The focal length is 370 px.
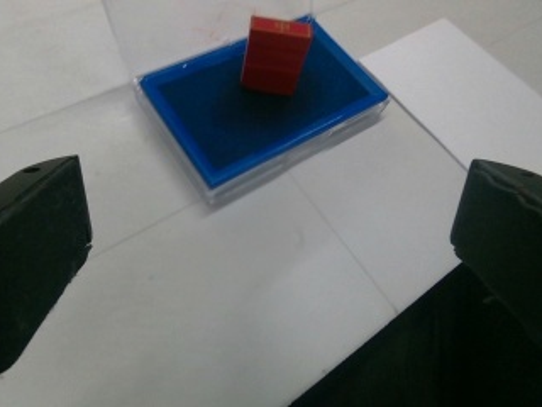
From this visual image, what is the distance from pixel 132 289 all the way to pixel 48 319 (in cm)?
3.9

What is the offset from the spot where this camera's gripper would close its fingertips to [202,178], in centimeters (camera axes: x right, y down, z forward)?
(-3.3, -0.8, 8.3)

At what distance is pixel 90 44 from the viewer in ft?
0.77

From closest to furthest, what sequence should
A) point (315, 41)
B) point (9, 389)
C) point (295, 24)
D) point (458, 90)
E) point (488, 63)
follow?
point (9, 389)
point (295, 24)
point (315, 41)
point (458, 90)
point (488, 63)

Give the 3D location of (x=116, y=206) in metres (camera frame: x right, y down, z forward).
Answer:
(-0.082, 0.001, 0.190)

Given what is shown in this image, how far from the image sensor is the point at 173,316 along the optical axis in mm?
170

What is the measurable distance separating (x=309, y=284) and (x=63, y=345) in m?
0.12

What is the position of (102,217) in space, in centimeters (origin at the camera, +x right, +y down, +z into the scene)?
(-8.8, 0.7, 18.5)

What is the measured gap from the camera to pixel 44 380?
14.9 centimetres

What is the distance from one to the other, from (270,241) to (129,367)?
90 mm

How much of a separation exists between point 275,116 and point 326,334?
0.404ft

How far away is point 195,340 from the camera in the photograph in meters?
0.17

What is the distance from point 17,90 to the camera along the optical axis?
209 mm

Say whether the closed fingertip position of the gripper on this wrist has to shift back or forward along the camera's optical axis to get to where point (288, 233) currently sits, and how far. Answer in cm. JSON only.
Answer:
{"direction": "forward", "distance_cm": 9.3}

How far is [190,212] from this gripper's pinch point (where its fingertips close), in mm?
97

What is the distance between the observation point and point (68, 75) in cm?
22.1

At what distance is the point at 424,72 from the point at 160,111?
7.67 inches

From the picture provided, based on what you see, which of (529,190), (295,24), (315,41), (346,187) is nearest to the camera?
(529,190)

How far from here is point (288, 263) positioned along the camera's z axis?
0.633 ft

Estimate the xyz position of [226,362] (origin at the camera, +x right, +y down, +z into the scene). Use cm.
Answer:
(-2.1, 7.2, 16.6)

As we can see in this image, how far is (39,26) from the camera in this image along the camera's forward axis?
9.17 inches

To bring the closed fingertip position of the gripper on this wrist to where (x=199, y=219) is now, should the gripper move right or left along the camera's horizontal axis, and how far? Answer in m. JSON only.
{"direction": "left", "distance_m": 0.036}

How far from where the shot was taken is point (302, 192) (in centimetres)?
21.3

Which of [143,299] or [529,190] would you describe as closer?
[529,190]

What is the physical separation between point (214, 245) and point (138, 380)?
71 millimetres

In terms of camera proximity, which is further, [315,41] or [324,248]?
[315,41]

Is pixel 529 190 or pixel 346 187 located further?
pixel 346 187
